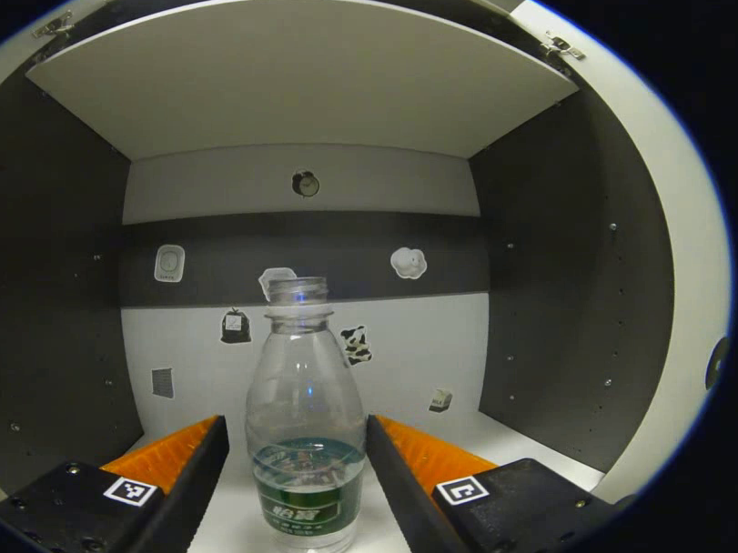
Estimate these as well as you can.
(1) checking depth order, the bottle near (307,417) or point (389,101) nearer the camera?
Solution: The bottle near (307,417) is in front.
